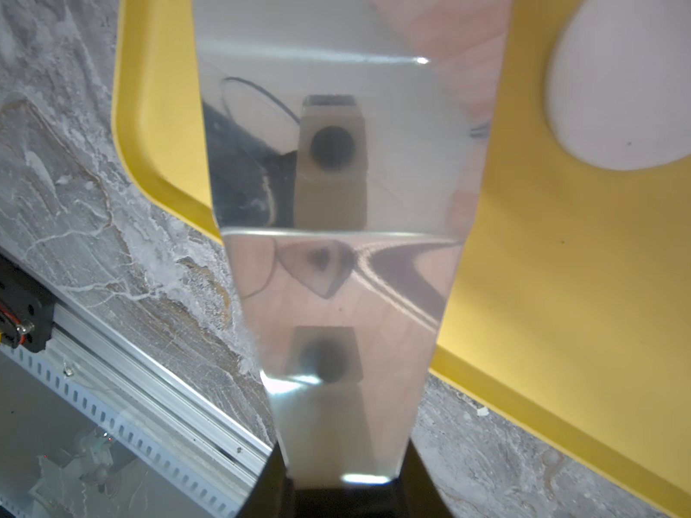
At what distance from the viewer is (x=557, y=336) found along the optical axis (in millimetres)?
145

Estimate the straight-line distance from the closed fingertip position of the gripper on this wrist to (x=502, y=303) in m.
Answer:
0.098

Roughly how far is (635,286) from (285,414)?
0.515 ft

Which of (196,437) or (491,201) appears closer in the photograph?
(491,201)

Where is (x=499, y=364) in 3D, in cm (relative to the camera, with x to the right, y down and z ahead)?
(8.4, 5.3, 15.8)

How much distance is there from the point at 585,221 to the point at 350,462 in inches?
5.18

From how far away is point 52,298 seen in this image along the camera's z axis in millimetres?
245

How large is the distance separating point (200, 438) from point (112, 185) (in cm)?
20.8

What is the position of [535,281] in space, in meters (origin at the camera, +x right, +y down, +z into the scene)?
(0.091, 0.010, 0.138)

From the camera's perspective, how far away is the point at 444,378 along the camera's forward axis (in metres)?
0.161

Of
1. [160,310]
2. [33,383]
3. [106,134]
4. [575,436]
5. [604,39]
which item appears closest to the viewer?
[604,39]

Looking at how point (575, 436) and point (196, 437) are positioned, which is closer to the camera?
point (575, 436)

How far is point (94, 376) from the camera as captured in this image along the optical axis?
26.9 centimetres

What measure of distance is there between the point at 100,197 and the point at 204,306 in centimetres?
9.6

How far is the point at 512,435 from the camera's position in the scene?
174 mm

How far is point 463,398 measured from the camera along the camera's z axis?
0.174 meters

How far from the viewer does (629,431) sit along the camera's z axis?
0.152m

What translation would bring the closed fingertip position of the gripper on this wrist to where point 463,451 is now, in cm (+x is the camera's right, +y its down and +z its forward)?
(7.5, 6.6, 9.2)

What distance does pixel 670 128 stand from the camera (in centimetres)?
10.5

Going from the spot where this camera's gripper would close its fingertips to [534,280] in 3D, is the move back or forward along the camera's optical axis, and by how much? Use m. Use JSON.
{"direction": "forward", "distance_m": 0.043}

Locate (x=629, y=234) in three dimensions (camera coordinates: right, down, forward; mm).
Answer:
(120, -10, 122)

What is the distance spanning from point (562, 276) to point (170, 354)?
10.45 inches

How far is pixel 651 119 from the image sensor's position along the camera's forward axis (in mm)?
106

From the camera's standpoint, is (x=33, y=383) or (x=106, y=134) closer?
(x=106, y=134)

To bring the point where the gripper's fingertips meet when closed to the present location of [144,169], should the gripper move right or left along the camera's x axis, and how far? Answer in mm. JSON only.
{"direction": "left", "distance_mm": 117}

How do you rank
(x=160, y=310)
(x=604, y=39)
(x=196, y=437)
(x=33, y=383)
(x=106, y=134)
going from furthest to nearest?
(x=33, y=383) → (x=196, y=437) → (x=160, y=310) → (x=106, y=134) → (x=604, y=39)

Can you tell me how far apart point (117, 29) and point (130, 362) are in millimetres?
228
